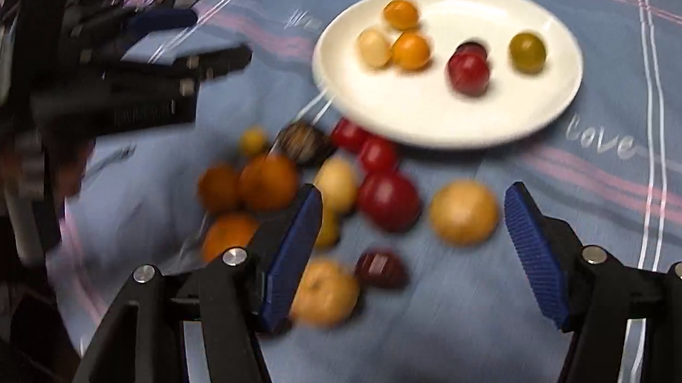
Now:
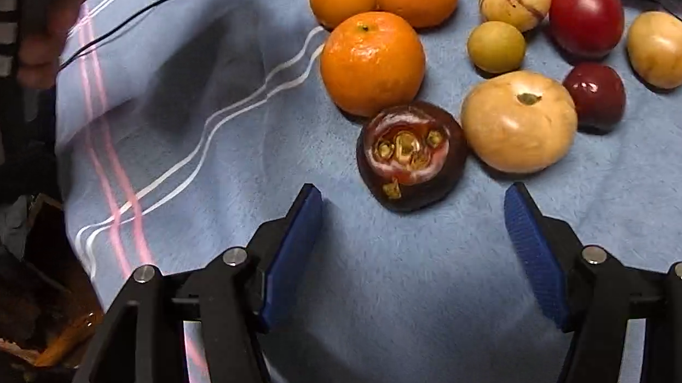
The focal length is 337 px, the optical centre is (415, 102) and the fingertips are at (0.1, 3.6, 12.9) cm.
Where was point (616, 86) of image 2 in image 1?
[395, 264]
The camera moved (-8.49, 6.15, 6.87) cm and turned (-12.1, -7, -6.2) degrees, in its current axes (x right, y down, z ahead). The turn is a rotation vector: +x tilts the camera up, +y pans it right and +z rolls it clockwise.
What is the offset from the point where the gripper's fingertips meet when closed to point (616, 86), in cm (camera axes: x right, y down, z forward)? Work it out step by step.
In image 1: (395, 264)
Lens distortion: too large to triangulate
Depth by eye ≈ 12.7 cm
Right of the camera ≈ 8.7 cm
Down from the camera ≈ -0.7 cm
From the fingertips = (right, down, depth) − fingertips = (8.7, -0.7, 12.7) − (0.1, 3.6, 12.9) = (8.6, -4.3, -0.2) cm
Is that point where the fingertips would close? no
